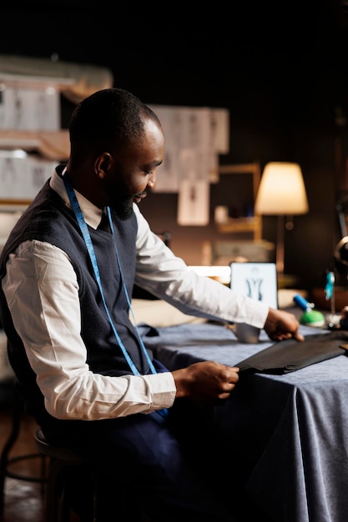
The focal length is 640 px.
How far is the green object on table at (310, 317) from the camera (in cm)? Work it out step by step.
Endpoints: (299, 318), (325, 318)
Physical size ≈ 8.4 cm
Apparent size = 325 − 299 = 26 px
Distance from the camera = focal length × physical size / apparent size = 640 × 8.4 / 26 = 206.8 cm
